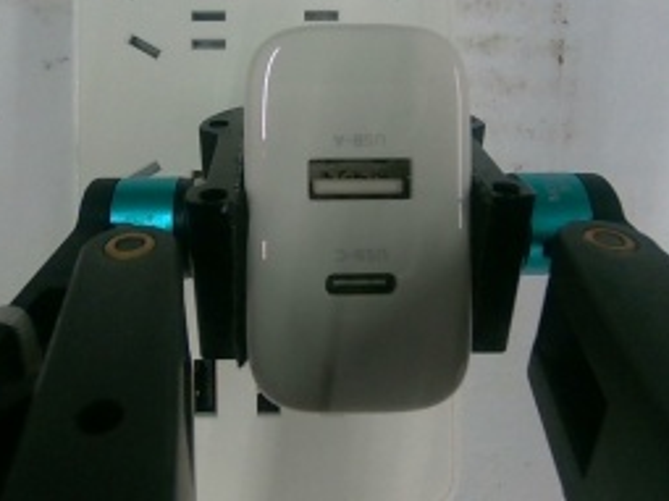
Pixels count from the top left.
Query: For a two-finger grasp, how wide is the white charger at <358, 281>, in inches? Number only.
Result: 1.3
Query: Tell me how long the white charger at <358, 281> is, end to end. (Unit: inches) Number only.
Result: 2.4
